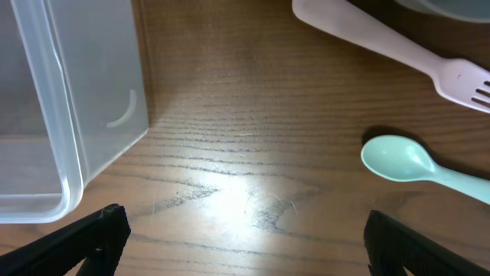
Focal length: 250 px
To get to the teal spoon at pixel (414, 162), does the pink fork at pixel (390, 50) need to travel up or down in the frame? down
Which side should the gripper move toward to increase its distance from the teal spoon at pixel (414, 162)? left
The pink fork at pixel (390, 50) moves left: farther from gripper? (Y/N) N
